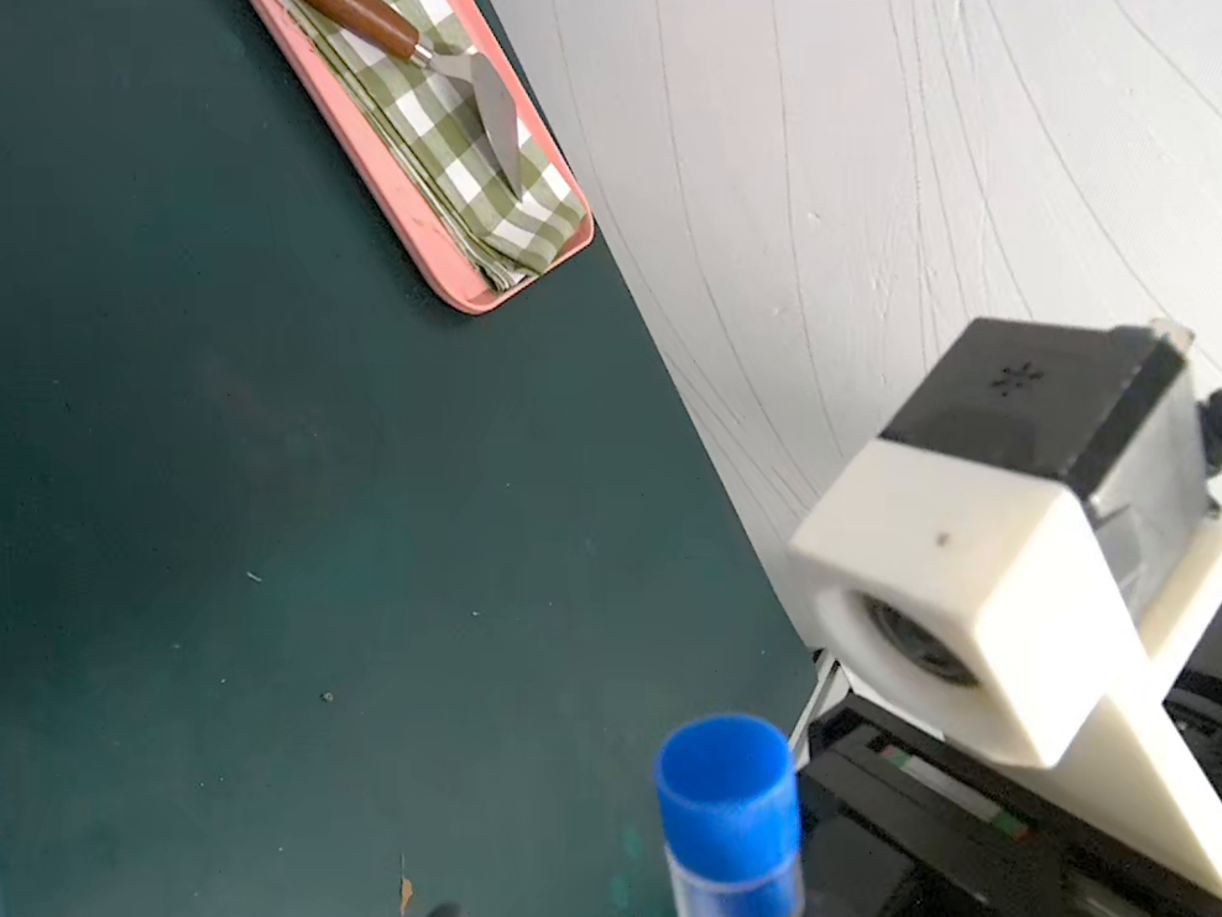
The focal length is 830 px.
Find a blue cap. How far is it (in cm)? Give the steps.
Pixel: (741, 803)
Edges: (664, 832), (799, 814)
Size in the image = √((799 − 664)² + (832 − 814)²) = 136 px
Physical size ≈ 1.5 cm
Distance from the camera = focal length × physical size ÷ size in the image = 830 × 1.5 ÷ 136 = 9.2 cm
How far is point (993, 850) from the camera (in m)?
0.139
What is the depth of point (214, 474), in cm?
35.3
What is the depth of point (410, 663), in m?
0.399
